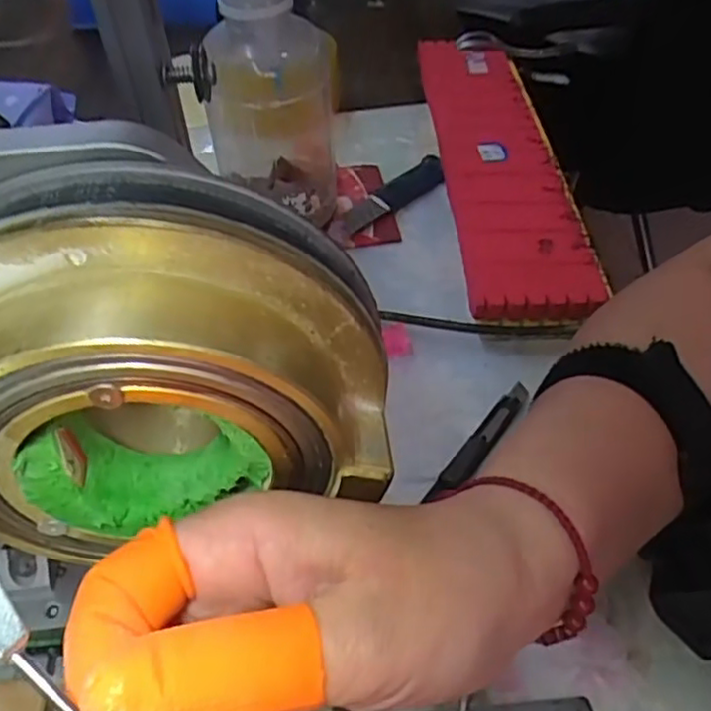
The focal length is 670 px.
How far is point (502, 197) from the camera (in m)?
0.465
